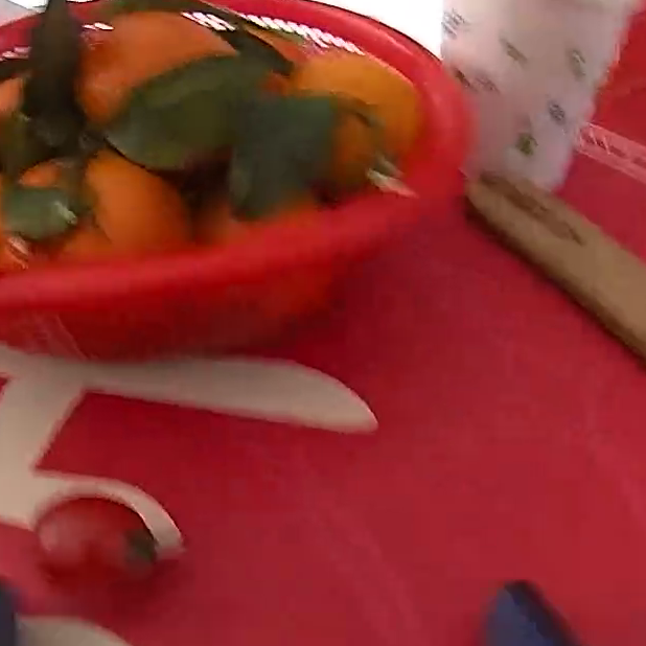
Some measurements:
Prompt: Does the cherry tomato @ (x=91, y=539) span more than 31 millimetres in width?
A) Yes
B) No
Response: B

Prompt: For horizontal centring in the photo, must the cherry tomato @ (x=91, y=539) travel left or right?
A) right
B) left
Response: A

